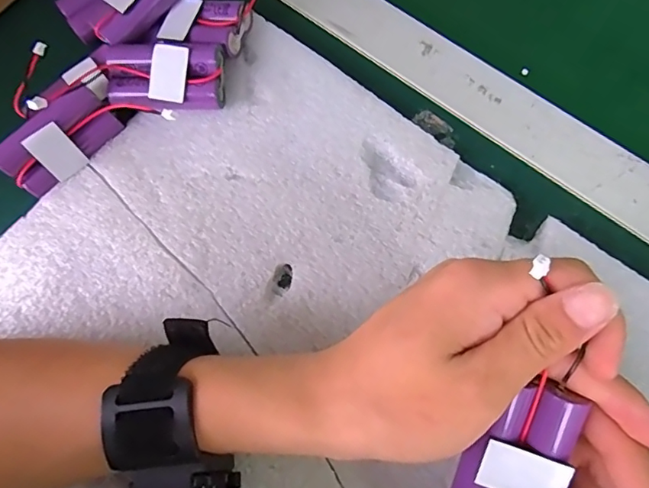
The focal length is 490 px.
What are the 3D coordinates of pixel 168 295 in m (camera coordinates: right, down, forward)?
(-0.084, 0.028, 0.262)

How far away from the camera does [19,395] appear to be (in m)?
0.199

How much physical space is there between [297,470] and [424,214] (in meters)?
0.145

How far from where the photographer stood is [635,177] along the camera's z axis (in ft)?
0.889

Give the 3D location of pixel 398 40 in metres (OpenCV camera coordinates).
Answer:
(0.047, -0.130, 0.307)

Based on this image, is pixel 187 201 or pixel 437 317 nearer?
pixel 437 317

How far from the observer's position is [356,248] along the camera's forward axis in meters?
0.263

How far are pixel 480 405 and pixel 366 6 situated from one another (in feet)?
0.865

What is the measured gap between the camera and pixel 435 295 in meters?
0.173

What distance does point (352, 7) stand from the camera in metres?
0.319

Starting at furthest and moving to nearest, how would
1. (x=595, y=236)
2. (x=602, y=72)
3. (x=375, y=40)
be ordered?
(x=602, y=72)
(x=375, y=40)
(x=595, y=236)

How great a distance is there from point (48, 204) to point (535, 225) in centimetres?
27.6

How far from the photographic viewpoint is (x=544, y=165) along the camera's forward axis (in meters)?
0.276

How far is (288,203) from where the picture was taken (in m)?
0.272

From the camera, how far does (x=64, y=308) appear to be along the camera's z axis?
0.875ft

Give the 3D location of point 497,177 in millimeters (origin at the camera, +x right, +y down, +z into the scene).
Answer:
(99, -38, 276)

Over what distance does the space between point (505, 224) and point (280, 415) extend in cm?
15.6

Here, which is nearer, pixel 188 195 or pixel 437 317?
pixel 437 317

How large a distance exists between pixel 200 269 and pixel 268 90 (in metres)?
0.115

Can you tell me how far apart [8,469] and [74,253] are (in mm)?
113

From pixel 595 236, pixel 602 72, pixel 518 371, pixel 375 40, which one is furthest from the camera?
pixel 602 72

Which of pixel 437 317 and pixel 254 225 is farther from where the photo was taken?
pixel 254 225

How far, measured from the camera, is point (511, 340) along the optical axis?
0.166 m
